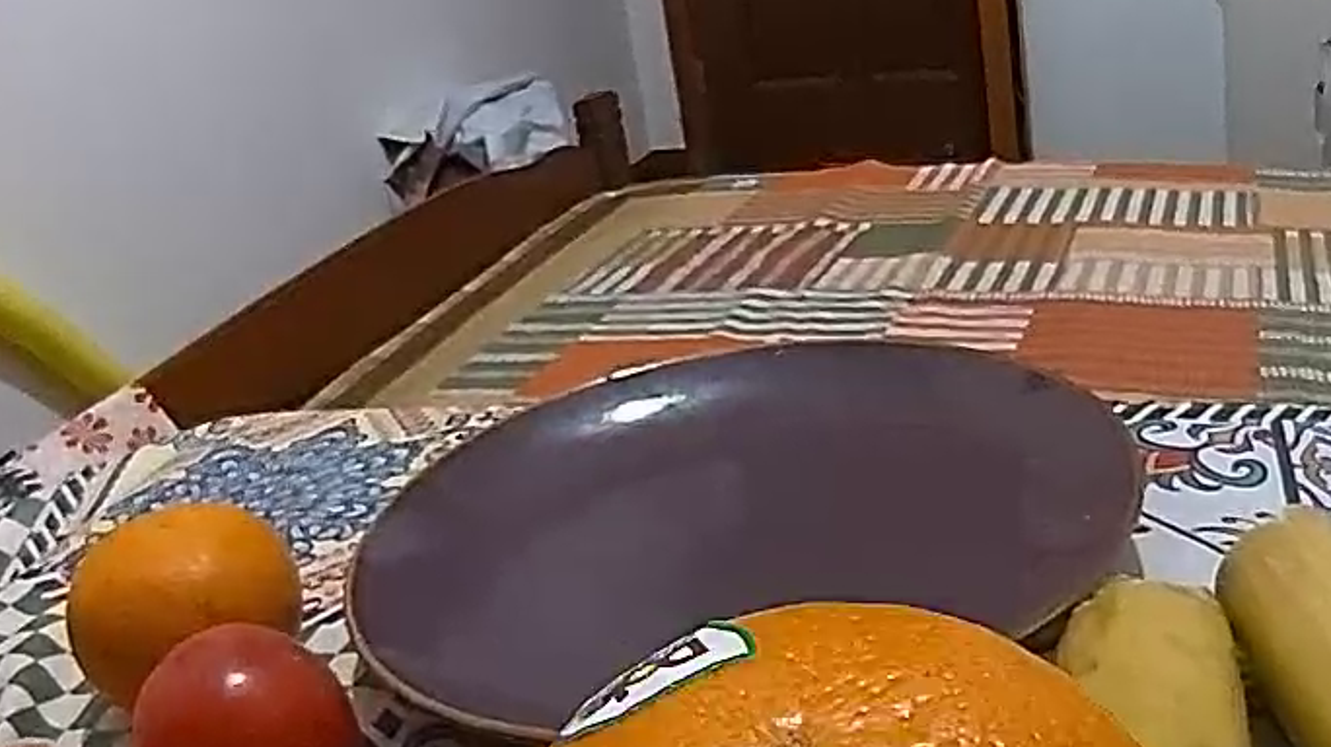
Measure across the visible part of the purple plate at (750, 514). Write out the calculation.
Actual span ≈ 19.1 cm
Opposite edges: (354, 637), (1121, 426)
Span in the image = √((1121 − 354)² + (637 − 426)²) = 795 px
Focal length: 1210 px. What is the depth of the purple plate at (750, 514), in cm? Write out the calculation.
Depth = focal length × actual span / span in the image = 1210 × 19.1 / 795 = 29.1 cm
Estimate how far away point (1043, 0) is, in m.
2.00
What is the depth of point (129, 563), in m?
0.26
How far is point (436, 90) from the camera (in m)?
2.10
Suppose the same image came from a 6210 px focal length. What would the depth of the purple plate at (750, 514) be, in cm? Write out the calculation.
Depth = focal length × actual span / span in the image = 6210 × 19.1 / 795 = 149.2 cm
